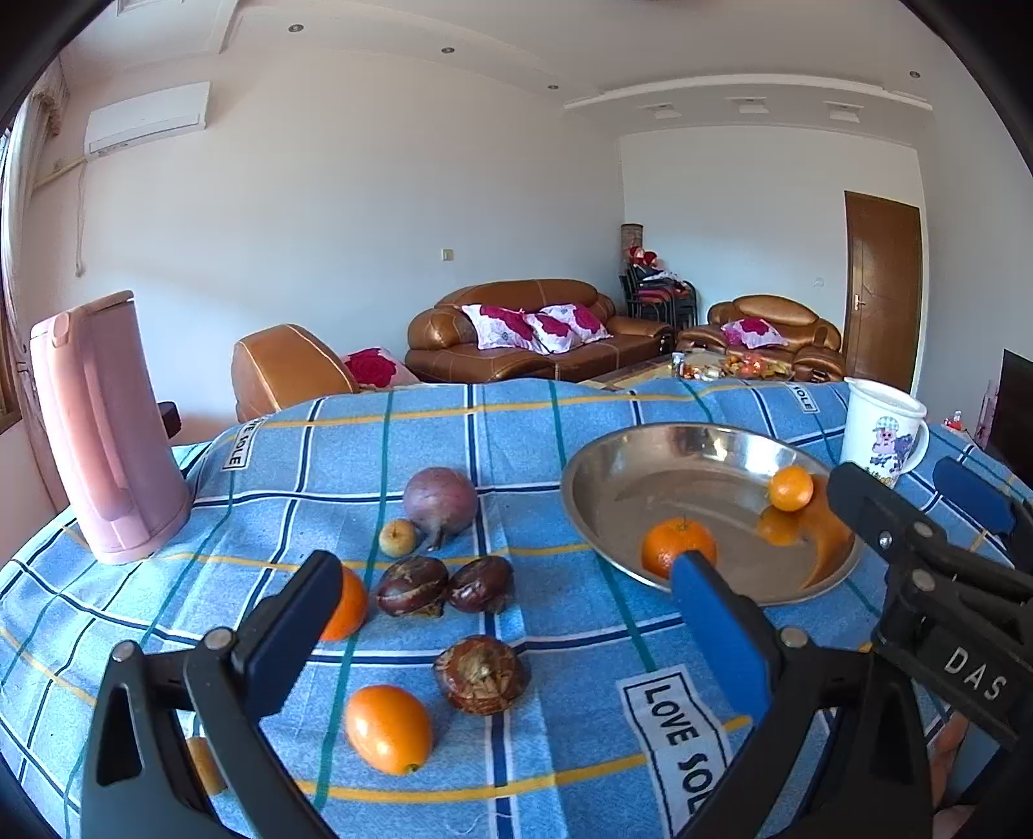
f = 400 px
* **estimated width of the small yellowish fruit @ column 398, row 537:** 1.1 in
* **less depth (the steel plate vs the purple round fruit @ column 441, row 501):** The purple round fruit
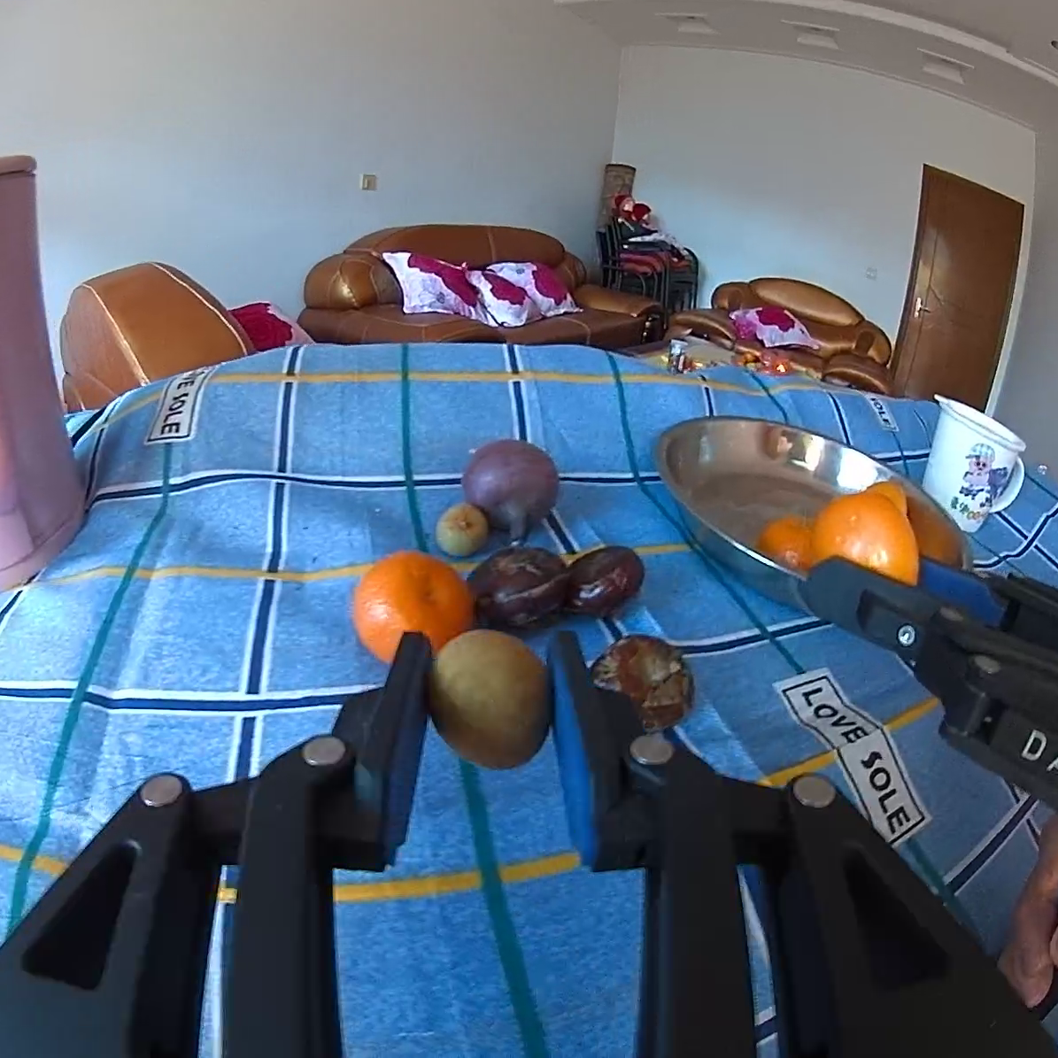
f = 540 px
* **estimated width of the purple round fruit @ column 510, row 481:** 2.0 in
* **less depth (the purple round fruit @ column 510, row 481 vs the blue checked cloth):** The blue checked cloth
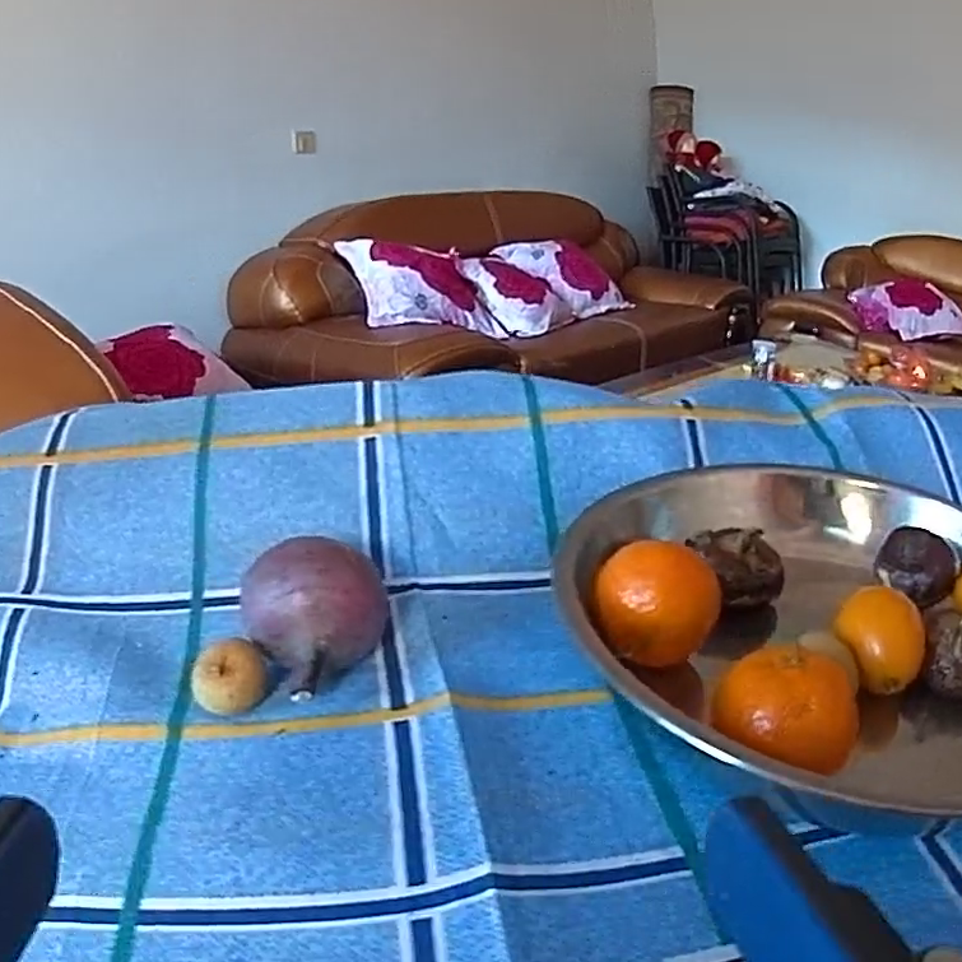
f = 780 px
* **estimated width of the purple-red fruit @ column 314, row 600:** 2.0 in
